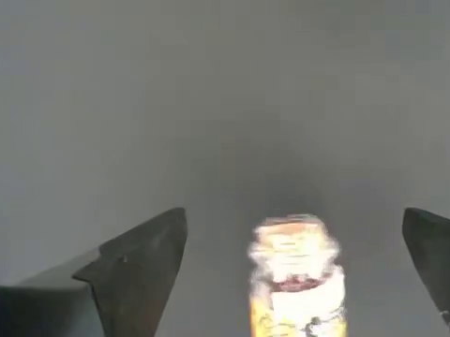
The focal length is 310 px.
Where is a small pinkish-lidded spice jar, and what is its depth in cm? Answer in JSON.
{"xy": [295, 272], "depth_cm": 10.7}
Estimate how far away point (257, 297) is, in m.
0.109
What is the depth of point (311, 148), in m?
0.148
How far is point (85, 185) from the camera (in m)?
0.154
